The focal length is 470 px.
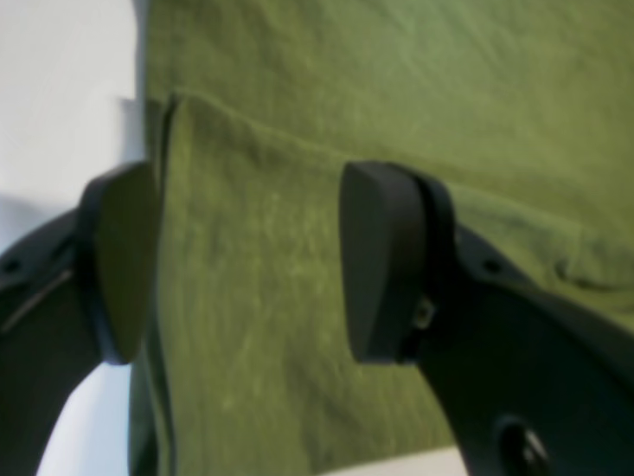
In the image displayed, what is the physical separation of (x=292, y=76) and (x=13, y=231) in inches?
4.47

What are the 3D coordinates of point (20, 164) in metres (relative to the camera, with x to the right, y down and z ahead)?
(-0.085, -0.021, 0.124)

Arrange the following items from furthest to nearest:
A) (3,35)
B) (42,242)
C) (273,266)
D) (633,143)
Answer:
(633,143), (273,266), (3,35), (42,242)

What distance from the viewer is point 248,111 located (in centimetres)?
16.8

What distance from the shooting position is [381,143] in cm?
20.5

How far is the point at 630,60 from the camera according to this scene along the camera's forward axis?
1.171 feet

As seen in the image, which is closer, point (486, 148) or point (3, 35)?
point (3, 35)

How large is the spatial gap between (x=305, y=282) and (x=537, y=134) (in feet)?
0.585

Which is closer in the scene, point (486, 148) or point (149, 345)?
point (149, 345)

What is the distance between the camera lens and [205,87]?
0.160 metres

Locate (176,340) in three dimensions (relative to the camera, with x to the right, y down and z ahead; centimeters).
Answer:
(-4.4, 3.2, 14.3)

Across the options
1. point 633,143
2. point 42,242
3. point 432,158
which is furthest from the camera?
point 633,143

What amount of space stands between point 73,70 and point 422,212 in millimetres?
116

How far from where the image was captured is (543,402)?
0.070 metres

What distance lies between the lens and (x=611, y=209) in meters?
0.311

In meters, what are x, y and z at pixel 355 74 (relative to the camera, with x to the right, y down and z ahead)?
(0.015, -0.069, 0.200)

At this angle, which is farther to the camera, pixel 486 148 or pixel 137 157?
pixel 486 148

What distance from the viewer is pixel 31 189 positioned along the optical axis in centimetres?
12.5

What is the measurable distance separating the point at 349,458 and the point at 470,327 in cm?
11.3

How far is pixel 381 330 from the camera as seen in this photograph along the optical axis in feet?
0.296

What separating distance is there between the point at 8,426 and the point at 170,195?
0.297 feet

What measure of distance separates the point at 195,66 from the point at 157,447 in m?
0.124

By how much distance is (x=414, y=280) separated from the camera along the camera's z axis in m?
0.085
